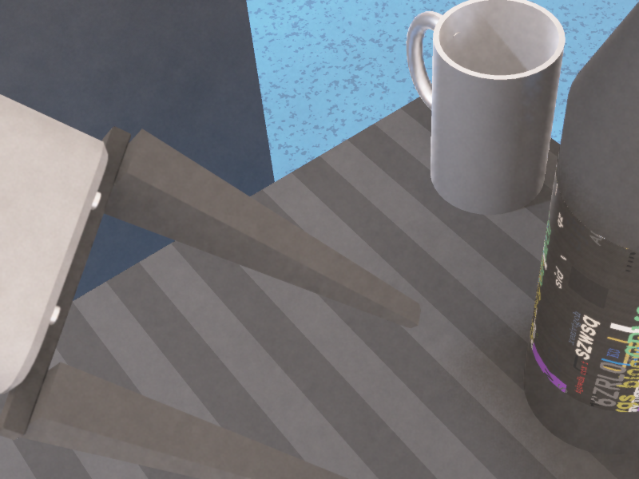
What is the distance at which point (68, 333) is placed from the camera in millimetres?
537

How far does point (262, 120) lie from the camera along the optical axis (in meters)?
1.011

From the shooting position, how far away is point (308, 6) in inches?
66.42

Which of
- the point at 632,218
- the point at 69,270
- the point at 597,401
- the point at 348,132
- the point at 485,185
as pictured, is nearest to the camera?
the point at 69,270

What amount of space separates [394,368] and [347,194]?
0.408 feet

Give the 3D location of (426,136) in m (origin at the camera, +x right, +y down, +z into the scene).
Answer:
(0.067, -0.064, 0.614)

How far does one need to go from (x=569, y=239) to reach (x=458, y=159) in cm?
17.1

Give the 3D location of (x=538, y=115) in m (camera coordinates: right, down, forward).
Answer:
(0.115, -0.065, 0.519)

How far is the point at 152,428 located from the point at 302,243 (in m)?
0.076

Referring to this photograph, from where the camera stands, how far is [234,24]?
35.74 inches

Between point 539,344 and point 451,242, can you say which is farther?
point 451,242

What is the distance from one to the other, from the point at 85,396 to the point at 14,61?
0.596 metres

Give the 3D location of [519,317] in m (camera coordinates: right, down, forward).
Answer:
(0.106, 0.041, 0.523)

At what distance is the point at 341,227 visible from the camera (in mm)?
571

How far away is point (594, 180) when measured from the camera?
347mm

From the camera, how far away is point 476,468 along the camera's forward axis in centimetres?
47.0

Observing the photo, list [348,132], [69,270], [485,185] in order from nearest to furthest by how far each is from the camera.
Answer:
[69,270], [485,185], [348,132]

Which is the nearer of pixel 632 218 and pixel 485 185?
pixel 632 218

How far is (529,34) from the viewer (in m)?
0.541

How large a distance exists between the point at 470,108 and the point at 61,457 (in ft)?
0.891

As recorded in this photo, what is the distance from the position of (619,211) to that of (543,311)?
93 mm

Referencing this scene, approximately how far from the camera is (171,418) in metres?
0.262

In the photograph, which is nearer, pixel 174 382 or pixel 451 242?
pixel 174 382
